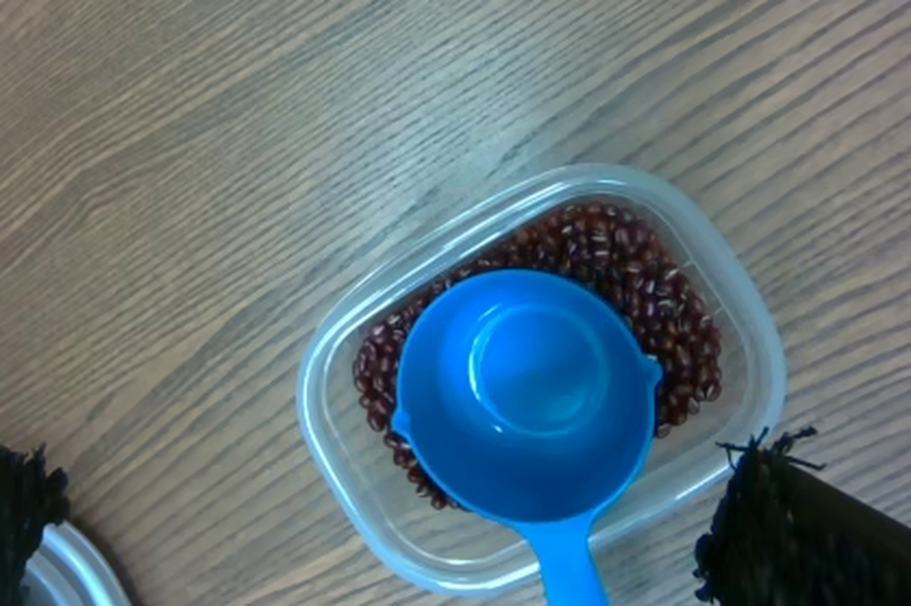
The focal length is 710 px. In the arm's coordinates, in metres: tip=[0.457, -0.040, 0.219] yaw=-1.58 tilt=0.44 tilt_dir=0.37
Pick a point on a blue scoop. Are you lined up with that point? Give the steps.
Blue scoop: pixel (527, 370)
Spot straight below the gripper: (466, 313)
Error right in the image: about 0.022 m
Error up in the image: about -0.025 m
Image right, in the arm's axes = (cos(yaw), sin(yaw)) = (cos(-1.58), sin(-1.58)) = (-0.009, -1.000)
Image up, in the arm's axes = (-sin(yaw), cos(yaw)) = (1.000, -0.009)
Move = error right * image right + error up * image up = 0.022 * (-0.009, -1.000) + (-0.025) * (1.000, -0.009) = (-0.025, -0.022) m
New position = tip + move = (0.457, -0.040) + (-0.025, -0.022) = (0.432, -0.062) m
Length of the move = sqrt((-0.025)^2 + (-0.022)^2) = 0.033 m
Lined up (within 0.02 m)? 0.033 >= 0.02, so no
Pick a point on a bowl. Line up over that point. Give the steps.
Bowl: pixel (448, 548)
Spot straight below the gripper: (466, 313)
Error right in the image: about -0.006 m
Error up in the image: about -0.088 m
Image right, in the arm's axes = (cos(yaw), sin(yaw)) = (cos(-1.58), sin(-1.58)) = (-0.009, -1.000)
Image up, in the arm's axes = (-sin(yaw), cos(yaw)) = (1.000, -0.009)
Move = error right * image right + error up * image up = -0.006 * (-0.009, -1.000) + (-0.088) * (1.000, -0.009) = (-0.088, 0.007) m
New position = tip + move = (0.457, -0.040) + (-0.088, 0.007) = (0.369, -0.033) m
Length of the move = sqrt((-0.088)^2 + 0.007^2) = 0.088 m
Lined up before moving (within 0.02 m)? 0.088 >= 0.02, so no
